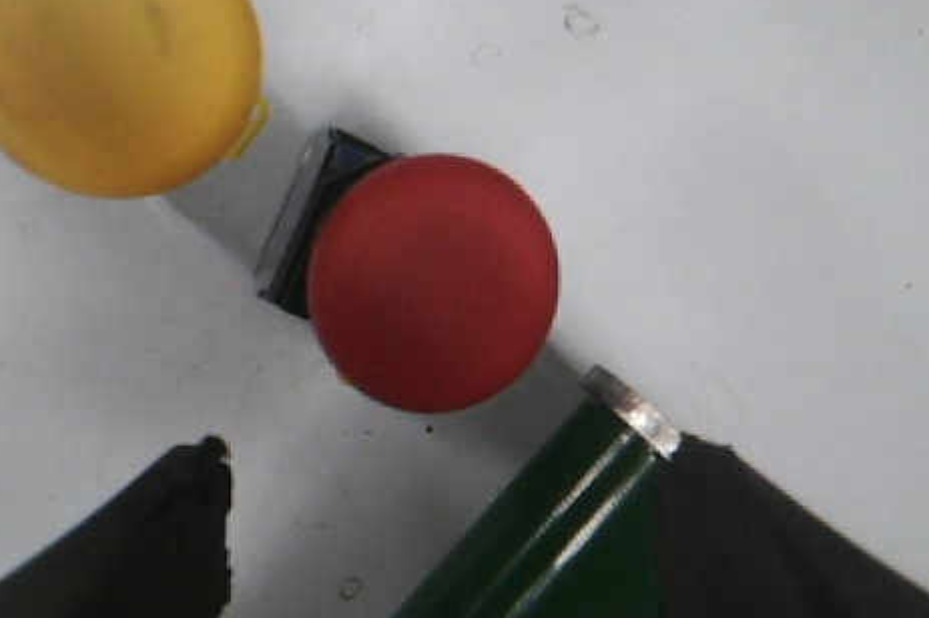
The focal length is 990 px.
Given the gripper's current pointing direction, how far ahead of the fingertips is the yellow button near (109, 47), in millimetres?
Approx. 34 millimetres.
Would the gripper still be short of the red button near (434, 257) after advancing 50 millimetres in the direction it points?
No.
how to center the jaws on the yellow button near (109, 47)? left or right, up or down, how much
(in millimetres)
Left: 43 millimetres / up: 56 millimetres.
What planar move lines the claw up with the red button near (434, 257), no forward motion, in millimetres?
Left: 1 millimetre / up: 25 millimetres.
